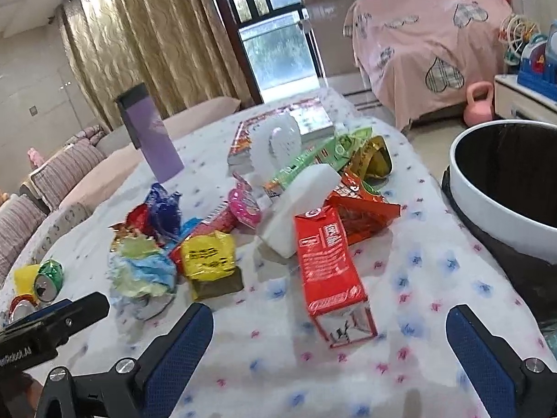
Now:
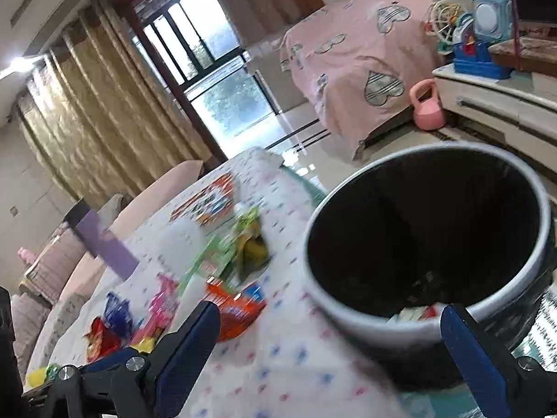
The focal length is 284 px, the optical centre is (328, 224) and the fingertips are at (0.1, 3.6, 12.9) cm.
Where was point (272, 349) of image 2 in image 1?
[412, 256]
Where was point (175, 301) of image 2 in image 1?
[262, 197]
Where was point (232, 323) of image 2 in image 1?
[367, 222]
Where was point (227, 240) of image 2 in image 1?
[341, 148]
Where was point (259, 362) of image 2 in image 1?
[398, 269]
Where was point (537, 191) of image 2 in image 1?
out of view
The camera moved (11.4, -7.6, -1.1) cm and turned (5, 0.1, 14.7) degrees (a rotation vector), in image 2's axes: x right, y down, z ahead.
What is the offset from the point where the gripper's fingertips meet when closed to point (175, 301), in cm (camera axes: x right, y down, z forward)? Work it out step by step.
Same point in image 1: (262, 197)
Lens distortion: too large to triangulate
Depth ~ 29.5 cm
Right of the camera ~ -18.4 cm
Down from the camera ~ 9.2 cm
Offset = (right, down, depth) - fingertips = (-18.4, 9.2, 29.5) - (0.1, 3.6, 12.9) = (-18.5, 5.6, 16.6) cm
Would the fingertips close on that exact spot? no
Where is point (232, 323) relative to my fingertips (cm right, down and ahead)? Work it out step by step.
Same point in image 1: (367, 222)
Lens distortion: large, but it has little effect on this depth
With the camera's turn undone = (367, 222) rotated by (-5, -0.1, -14.7) degrees = (368, 237)
Shift in x = 368 - 232 = 136 px
Pixels from centre = 368 - 328 = 40 px
Depth = (focal length * move right - pixels from centre * move ahead) / shift = (284 * 11.4 - 40 * (-1.1)) / 136 = (3237.6 - (-44)) / 136 = 3281.6 / 136 = 24.1 cm
Right of the camera ~ -8.9 cm
Down from the camera ~ 9.1 cm
Offset = (right, down, depth) - fingertips = (-8.9, 9.1, 24.1) - (0.1, 3.6, 12.9) = (-9.0, 5.5, 11.2) cm
Would the fingertips close on that exact spot? no
